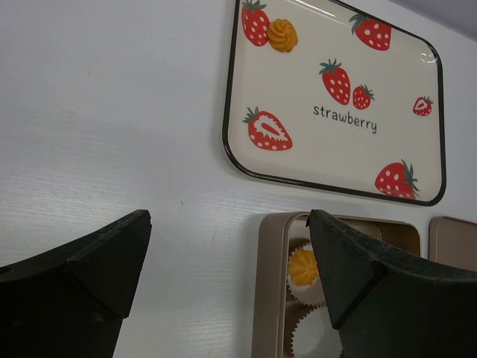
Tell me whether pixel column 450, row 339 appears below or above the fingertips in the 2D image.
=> Below
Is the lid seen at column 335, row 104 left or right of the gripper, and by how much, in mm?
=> Right: 133 mm
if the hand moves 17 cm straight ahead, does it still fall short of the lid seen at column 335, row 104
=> Yes
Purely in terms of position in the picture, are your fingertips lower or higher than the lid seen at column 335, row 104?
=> Lower
